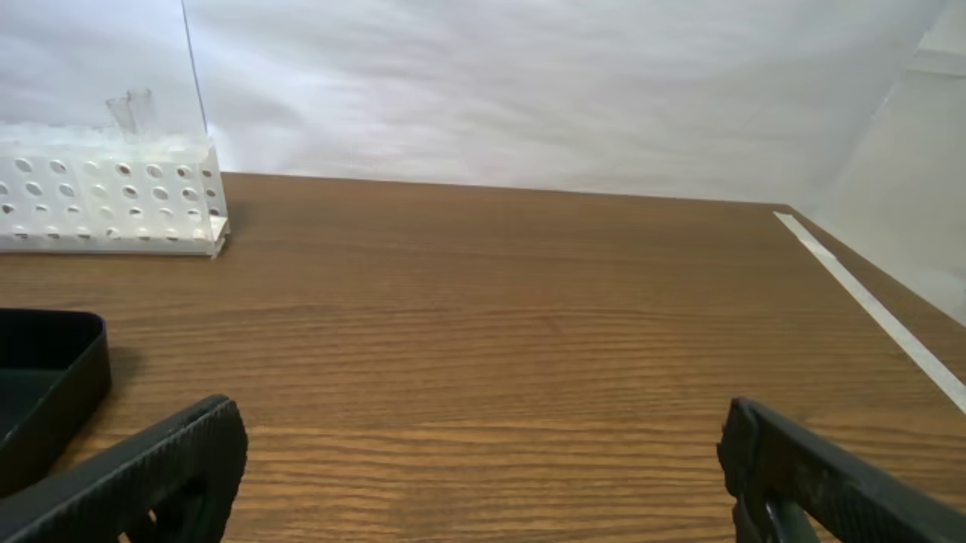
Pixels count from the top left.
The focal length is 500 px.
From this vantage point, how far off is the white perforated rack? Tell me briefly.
Depth: 15.4 in.

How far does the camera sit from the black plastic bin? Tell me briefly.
I'd estimate 12.0 in.

